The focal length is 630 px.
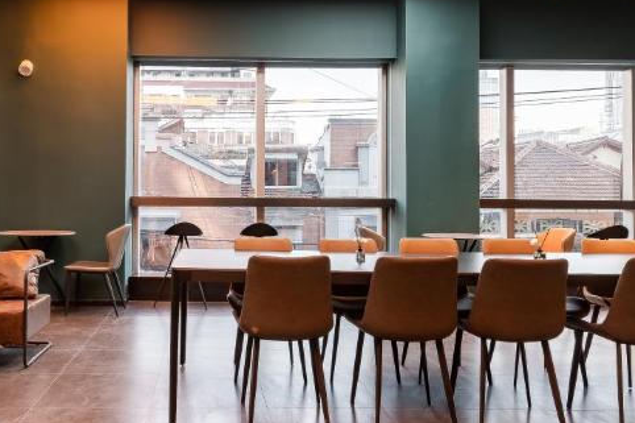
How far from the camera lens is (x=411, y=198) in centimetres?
775

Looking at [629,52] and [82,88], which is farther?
[629,52]

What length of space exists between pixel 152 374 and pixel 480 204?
5138 mm

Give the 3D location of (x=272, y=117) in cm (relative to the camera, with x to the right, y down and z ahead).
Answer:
(-63, -124, 822)

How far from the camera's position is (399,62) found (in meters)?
7.96

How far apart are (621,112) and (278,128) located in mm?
4518

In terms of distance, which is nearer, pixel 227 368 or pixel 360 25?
pixel 227 368

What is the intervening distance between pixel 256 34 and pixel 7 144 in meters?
3.27

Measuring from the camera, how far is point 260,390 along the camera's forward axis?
419cm

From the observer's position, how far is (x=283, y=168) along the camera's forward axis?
8.21 meters

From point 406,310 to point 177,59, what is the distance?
5338mm

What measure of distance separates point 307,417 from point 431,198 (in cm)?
450

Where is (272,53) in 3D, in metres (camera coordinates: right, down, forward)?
(-0.59, -1.97, 7.76)

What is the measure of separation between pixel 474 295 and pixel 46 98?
539 cm

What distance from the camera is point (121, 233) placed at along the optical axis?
6.61 metres

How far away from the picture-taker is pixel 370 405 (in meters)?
4.04

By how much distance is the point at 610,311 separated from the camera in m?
3.78

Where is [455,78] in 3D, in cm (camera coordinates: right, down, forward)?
(159, -160, 781)

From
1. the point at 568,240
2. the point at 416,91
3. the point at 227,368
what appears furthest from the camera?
the point at 416,91

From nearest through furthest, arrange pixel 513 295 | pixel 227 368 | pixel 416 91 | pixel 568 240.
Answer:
pixel 513 295 → pixel 227 368 → pixel 568 240 → pixel 416 91

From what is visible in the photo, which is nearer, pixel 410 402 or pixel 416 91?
pixel 410 402

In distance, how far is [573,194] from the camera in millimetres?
8734

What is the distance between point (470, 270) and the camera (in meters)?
3.88
